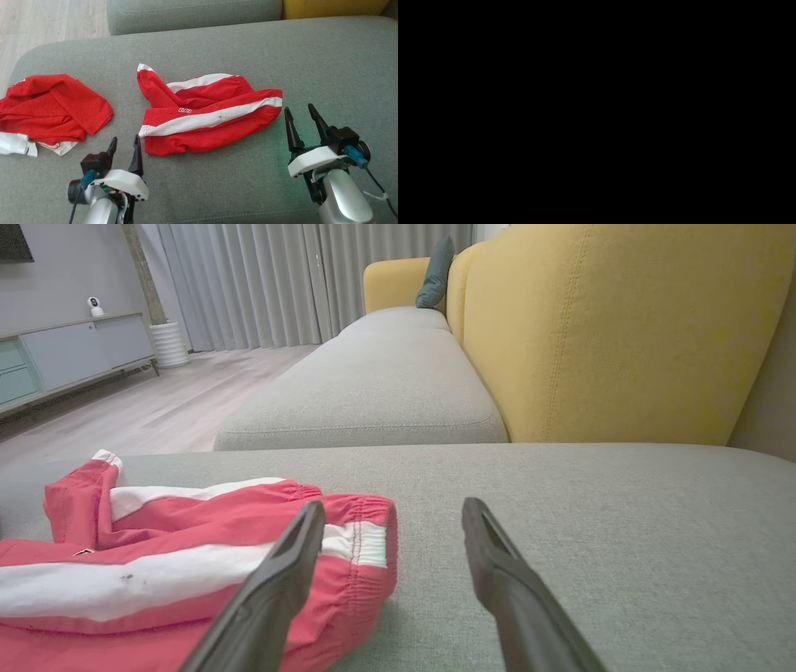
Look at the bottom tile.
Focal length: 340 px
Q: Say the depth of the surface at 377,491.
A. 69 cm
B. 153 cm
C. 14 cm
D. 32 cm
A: D
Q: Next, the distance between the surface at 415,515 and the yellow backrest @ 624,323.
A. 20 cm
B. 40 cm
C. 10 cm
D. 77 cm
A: B
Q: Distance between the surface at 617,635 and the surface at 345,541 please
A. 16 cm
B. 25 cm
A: A
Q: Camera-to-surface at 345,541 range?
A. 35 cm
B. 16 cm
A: B
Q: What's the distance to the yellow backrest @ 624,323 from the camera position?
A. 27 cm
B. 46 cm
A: B
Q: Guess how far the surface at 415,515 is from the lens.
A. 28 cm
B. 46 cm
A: A
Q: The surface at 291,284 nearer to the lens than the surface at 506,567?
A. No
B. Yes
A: A
